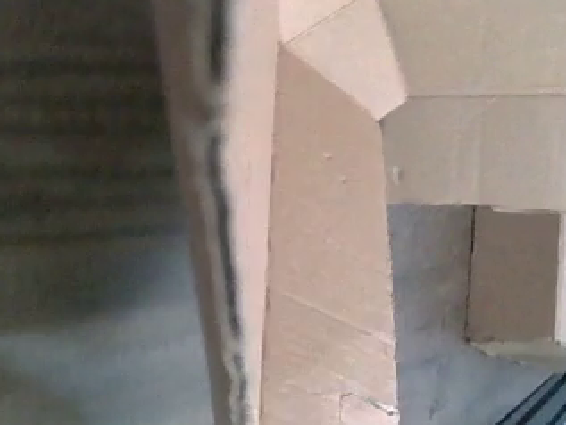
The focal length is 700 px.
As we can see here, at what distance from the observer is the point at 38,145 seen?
0.212m

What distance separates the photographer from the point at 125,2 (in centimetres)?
24.6

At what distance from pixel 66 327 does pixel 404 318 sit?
25.5 centimetres

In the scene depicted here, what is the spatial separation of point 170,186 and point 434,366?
269 millimetres

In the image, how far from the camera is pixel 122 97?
0.243 m

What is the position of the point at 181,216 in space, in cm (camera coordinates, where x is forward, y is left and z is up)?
(26.6, 3.9, -0.2)

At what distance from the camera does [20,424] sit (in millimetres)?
202

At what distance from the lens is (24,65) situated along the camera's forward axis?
20.9cm

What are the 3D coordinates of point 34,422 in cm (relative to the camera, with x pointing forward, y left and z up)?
(20.6, 7.6, -6.4)

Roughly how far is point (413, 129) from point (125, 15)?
11.7 cm

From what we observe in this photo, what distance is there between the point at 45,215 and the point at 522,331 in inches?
14.65

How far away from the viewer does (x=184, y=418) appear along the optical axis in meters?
0.262

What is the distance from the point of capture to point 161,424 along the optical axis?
0.251 m

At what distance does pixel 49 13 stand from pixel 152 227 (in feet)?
0.266

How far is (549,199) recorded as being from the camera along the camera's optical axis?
11.08 inches

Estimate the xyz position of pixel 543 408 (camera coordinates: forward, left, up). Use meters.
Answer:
(0.660, -0.241, -0.182)

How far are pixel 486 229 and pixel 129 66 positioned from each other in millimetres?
347

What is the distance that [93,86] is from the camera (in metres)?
0.232
